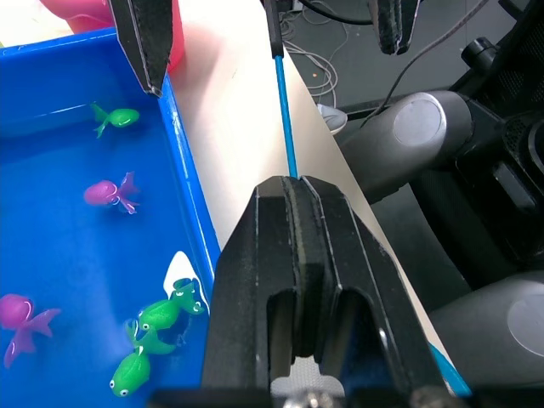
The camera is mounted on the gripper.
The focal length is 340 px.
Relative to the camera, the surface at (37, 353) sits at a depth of 19.2 centimeters.
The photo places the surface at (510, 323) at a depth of 31.8 centimeters.
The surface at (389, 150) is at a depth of 43.0 centimeters.
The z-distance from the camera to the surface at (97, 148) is 25.9 centimeters.
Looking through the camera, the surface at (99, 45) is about 23.5 centimeters away.
